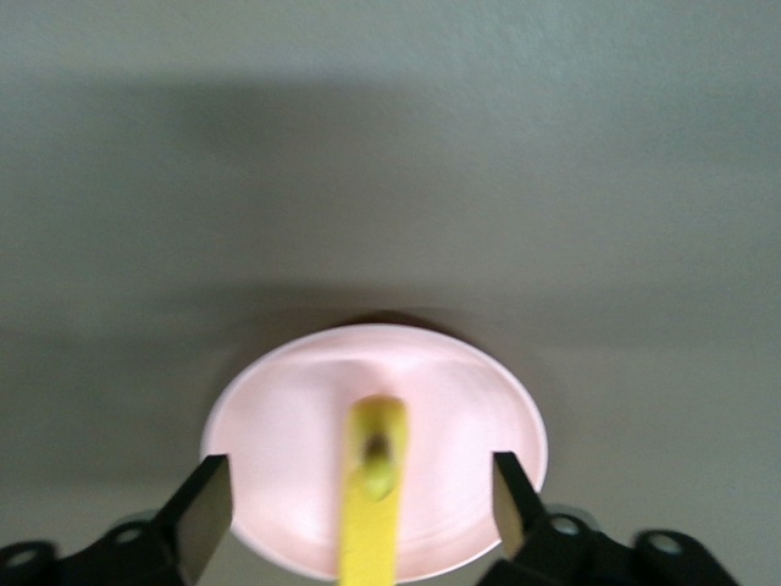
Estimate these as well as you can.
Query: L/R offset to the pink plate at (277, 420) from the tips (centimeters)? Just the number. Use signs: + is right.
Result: -5.6
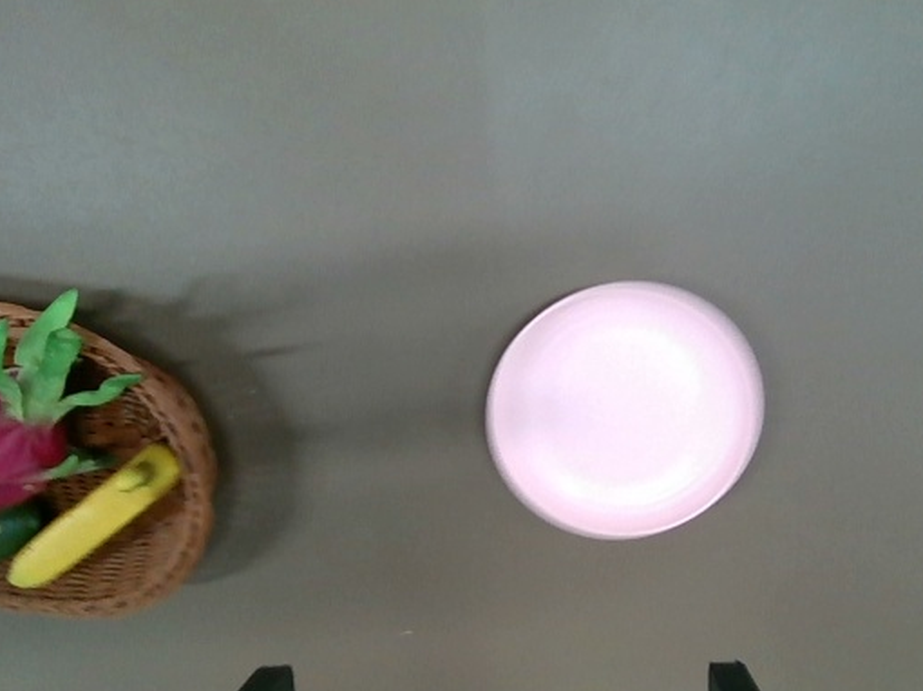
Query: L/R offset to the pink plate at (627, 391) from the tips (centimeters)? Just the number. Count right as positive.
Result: +7.3
